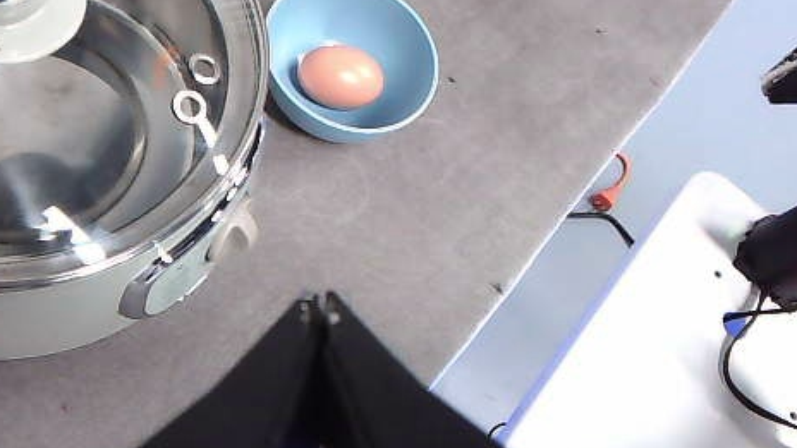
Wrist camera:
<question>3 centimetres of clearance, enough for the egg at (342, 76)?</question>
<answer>No</answer>
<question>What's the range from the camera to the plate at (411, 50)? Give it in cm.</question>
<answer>The camera is 53.2 centimetres from the plate at (411, 50).</answer>
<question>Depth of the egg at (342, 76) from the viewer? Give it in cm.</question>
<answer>The egg at (342, 76) sits about 50.9 centimetres away.</answer>
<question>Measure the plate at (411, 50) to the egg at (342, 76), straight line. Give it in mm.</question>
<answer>Straight line: 57 millimetres.</answer>
